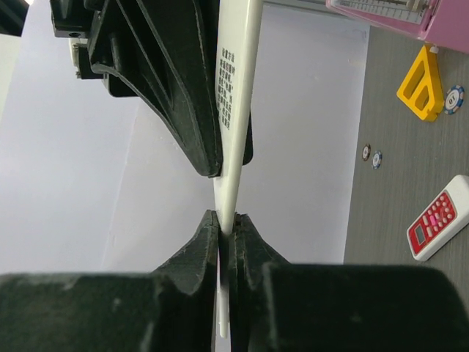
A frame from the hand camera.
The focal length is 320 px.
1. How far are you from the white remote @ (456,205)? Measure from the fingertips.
359 mm.
